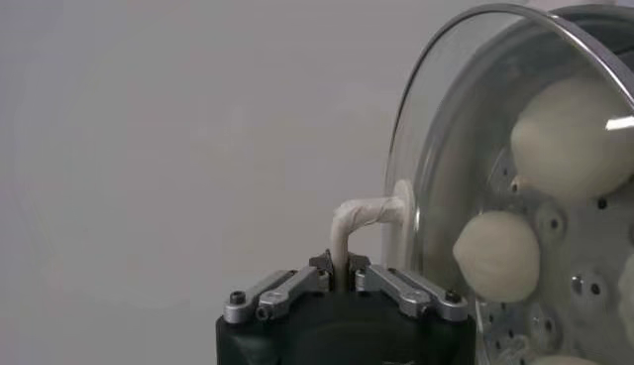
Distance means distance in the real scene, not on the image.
Euclidean distance pixel (83, 131) to pixel (37, 286): 9.4 inches
pixel (384, 139) z distance from camera: 18.0 inches
depth to pixel (83, 131): 18.2 inches
pixel (56, 255) z-depth: 18.6 inches
distance camera to pixel (37, 286): 18.7 inches
3D distance between pixel (339, 140) and pixel (384, 139): 2.5 inches
distance pixel (56, 255) to pixel (381, 92): 20.7 inches
